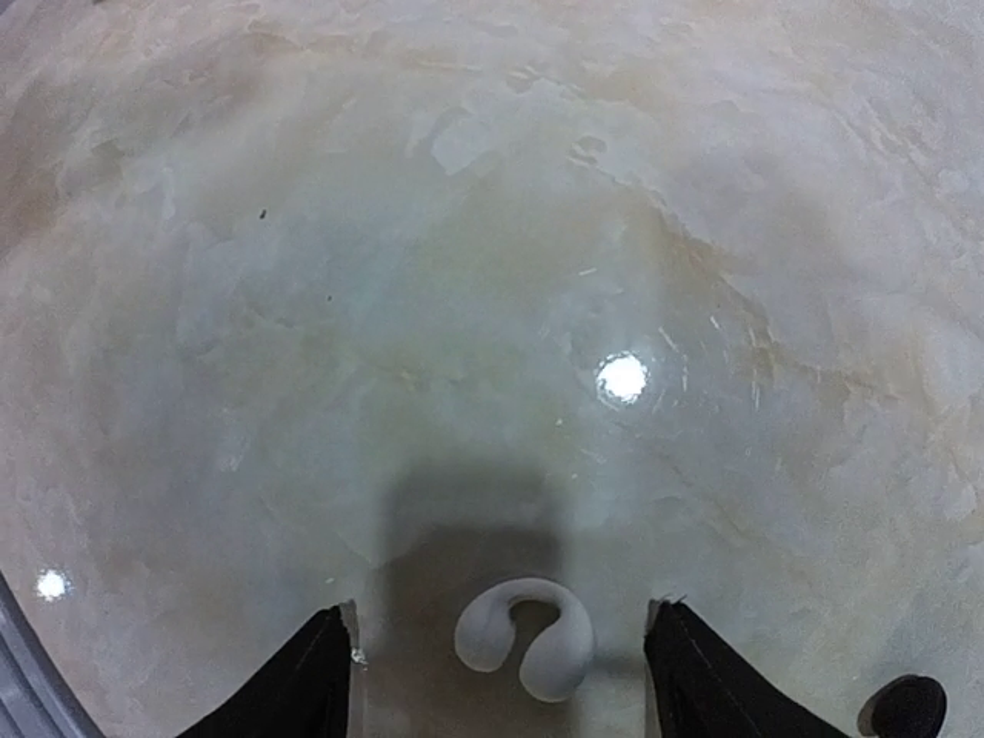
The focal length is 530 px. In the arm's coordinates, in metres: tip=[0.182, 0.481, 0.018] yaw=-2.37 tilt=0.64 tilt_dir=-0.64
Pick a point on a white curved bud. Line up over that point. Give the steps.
White curved bud: at (558, 660)
Spot straight below the gripper: (504, 627)
Error right in the image ≈ 0.011 m
Error up in the image ≈ -0.008 m
Image right, in the arm's axes = (cos(yaw), sin(yaw)) = (cos(-2.37), sin(-2.37)) = (-0.717, -0.697)
Image up, in the arm's axes = (-sin(yaw), cos(yaw)) = (0.697, -0.717)
Move = error right · image right + error up · image up = 0.011 · (-0.717, -0.697) + (-0.008) · (0.697, -0.717) = (-0.013, -0.002) m
Goal = tip + move = (0.182, 0.481) + (-0.013, -0.002) = (0.169, 0.479) m
Distance to move = √((-0.013)² + (-0.002)²) = 0.013 m
Already lined up (within 0.02 m)? 0.013 < 0.02, so yes
